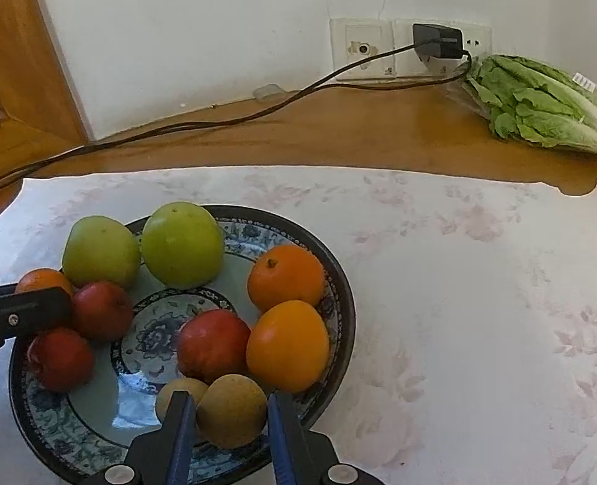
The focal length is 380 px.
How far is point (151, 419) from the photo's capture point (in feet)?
0.47

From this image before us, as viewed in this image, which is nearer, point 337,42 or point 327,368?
point 327,368

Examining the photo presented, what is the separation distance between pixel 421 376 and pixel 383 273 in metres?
0.07

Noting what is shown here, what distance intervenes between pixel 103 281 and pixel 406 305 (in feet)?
0.50

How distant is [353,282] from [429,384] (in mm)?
71

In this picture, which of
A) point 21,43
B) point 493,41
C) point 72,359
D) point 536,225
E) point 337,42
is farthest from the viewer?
point 493,41

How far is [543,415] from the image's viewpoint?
0.442 feet

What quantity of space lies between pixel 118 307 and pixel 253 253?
3.23 inches

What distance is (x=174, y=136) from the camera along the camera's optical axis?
408 millimetres

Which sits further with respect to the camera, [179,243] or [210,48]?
[210,48]

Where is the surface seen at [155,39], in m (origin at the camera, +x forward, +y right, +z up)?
(0.396, -0.159, 0.255)

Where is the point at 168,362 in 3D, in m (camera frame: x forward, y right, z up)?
(0.165, -0.060, -0.056)

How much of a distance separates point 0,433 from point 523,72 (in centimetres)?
55.6

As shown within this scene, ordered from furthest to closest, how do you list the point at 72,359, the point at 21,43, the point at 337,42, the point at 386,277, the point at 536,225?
the point at 337,42 → the point at 21,43 → the point at 536,225 → the point at 386,277 → the point at 72,359

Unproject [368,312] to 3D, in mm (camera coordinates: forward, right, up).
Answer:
(189, 36, -34)

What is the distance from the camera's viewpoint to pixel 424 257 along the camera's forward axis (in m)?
0.22

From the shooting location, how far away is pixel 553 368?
0.15 m

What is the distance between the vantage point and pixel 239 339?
0.14 metres

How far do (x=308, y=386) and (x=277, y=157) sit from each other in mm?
242

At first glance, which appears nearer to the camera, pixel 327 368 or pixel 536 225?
pixel 327 368

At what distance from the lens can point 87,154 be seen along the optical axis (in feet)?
1.35

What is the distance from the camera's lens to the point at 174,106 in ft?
1.49

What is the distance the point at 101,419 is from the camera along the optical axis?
0.14 metres
